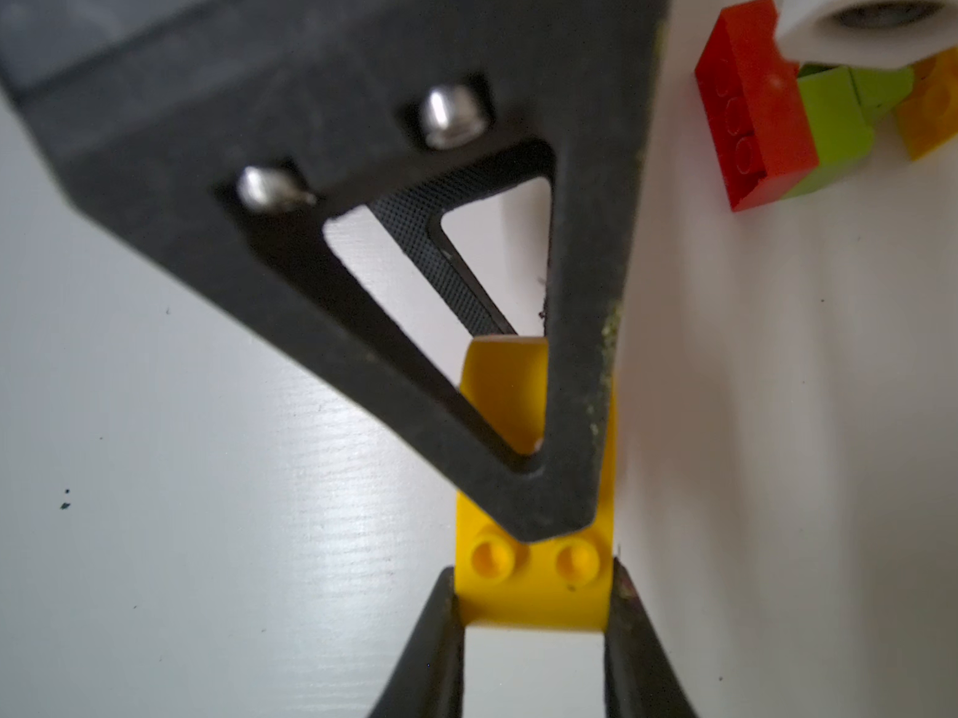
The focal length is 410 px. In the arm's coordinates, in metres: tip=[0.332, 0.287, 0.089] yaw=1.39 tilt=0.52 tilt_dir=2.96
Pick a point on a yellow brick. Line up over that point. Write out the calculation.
Yellow brick: pixel (533, 599)
Going straight down, the gripper lands at: (529, 599)
Offset right in the image ≈ 0.001 m
Offset up in the image ≈ 0.005 m
Image right, in the arm's axes = (cos(yaw), sin(yaw)) = (cos(1.39), sin(1.39)) = (0.180, 0.984)
Image up, in the arm's axes = (-sin(yaw), cos(yaw)) = (-0.984, 0.180)
Move = offset right * image right + offset up * image up = 0.001 * (0.180, 0.984) + 0.005 * (-0.984, 0.180) = (-0.005, 0.002) m
Goal = tip + move = (0.332, 0.287) + (-0.005, 0.002) = (0.327, 0.289) m
Distance to move = sqrt((-0.005)^2 + 0.002^2) = 0.005 m
Lined up before moving (within 0.02 m)? 0.005 < 0.02, so yes
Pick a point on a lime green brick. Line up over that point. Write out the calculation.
Lime green brick: pixel (837, 126)
Going straight down, the gripper lands at: (529, 599)
Offset right in the image ≈ 0.113 m
Offset up in the image ≈ 0.137 m
Image right, in the arm's axes = (cos(yaw), sin(yaw)) = (cos(1.39), sin(1.39)) = (0.180, 0.984)
Image up, in the arm's axes = (-sin(yaw), cos(yaw)) = (-0.984, 0.180)
Move = offset right * image right + offset up * image up = 0.113 * (0.180, 0.984) + 0.137 * (-0.984, 0.180) = (-0.114, 0.136) m
Goal = tip + move = (0.332, 0.287) + (-0.114, 0.136) = (0.218, 0.423) m
Distance to move = sqrt((-0.114)^2 + 0.136^2) = 0.177 m
Lined up before moving (within 0.02 m)? 0.177 >= 0.02, so no
